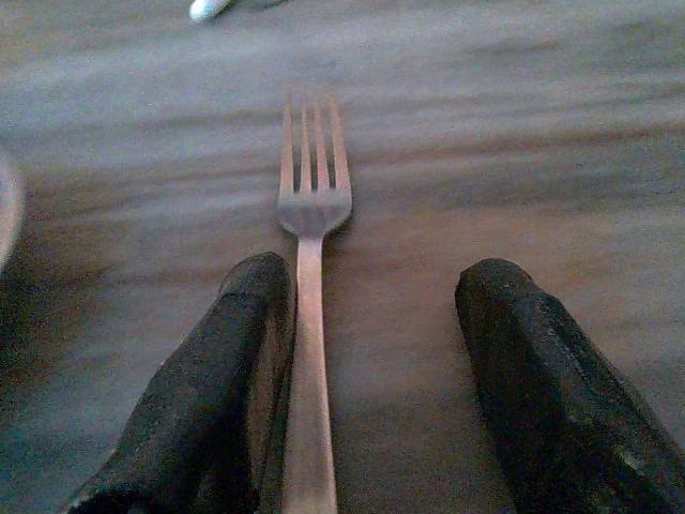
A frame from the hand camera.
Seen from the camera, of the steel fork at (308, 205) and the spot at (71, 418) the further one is the steel fork at (308, 205).
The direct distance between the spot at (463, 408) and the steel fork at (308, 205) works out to 71 millimetres.
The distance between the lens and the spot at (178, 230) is 130 millimetres.
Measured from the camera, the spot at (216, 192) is 140 millimetres away.
